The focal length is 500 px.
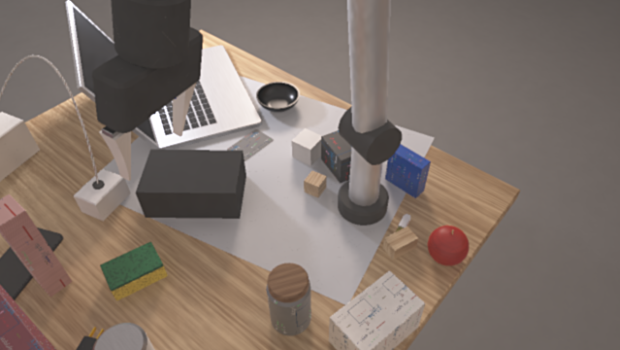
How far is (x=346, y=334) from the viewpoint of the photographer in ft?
2.217

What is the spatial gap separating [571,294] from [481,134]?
2.628 feet

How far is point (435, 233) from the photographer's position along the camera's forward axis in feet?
2.682

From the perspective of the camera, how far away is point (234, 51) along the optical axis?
1295mm

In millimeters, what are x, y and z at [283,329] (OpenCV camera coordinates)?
(-38, 227, 735)

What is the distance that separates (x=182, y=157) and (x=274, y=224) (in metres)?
0.207

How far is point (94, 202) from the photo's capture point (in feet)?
2.886

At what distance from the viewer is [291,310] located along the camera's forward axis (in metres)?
0.693

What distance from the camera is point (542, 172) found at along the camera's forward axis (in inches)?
79.22

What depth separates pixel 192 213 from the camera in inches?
35.56

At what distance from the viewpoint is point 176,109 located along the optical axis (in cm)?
59.2

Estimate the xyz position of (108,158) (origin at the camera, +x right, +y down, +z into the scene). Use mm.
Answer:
(-408, -32, 1024)

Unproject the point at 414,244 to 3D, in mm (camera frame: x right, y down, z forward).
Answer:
(180, 119, 850)

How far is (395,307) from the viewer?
703mm

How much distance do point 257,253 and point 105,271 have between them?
242mm

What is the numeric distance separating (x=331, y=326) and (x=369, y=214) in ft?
0.766
